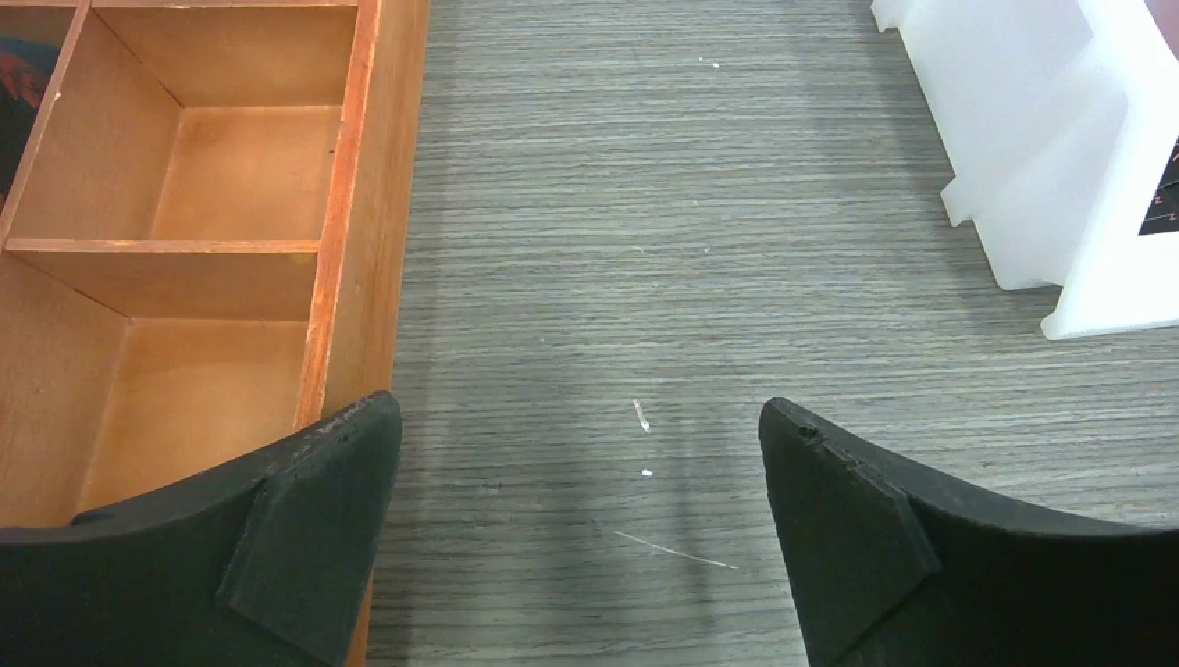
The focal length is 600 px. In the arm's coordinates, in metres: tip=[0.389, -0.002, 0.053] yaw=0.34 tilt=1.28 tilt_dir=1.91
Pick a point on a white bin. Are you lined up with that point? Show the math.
White bin: pixel (1046, 72)
Going straight down, the gripper lands at: (580, 443)
Error right in the picture ≈ 0.129 m
Error up in the picture ≈ 0.090 m
Picture right, in the arm's axes = (cos(yaw), sin(yaw)) = (cos(0.34), sin(0.34)) = (0.943, 0.333)
Picture up, in the arm's axes = (-sin(yaw), cos(yaw)) = (-0.333, 0.943)
Move = error right · picture right + error up · picture up = 0.129 · (0.943, 0.333) + 0.090 · (-0.333, 0.943) = (0.092, 0.128) m
New position = tip + move = (0.389, -0.002) + (0.092, 0.128) = (0.481, 0.126) m
Length of the move = √(0.092² + 0.128²) = 0.158 m
Lined up (within 0.02 m)? 0.158 ≥ 0.02, so no
